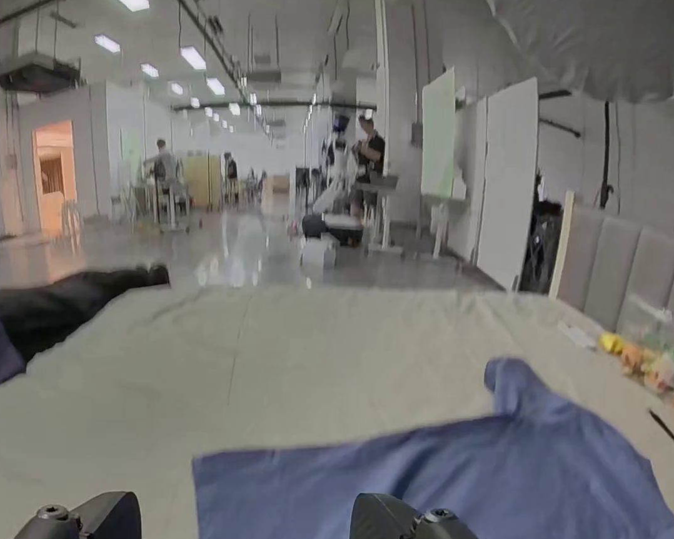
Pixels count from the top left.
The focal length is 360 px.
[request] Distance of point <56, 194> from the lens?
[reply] I'd estimate 18.2 feet.
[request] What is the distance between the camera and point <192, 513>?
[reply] Close to 0.9 feet.
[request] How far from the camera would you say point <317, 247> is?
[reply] Looks like 11.1 feet.
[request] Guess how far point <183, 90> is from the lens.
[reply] Approximately 21.3 feet.
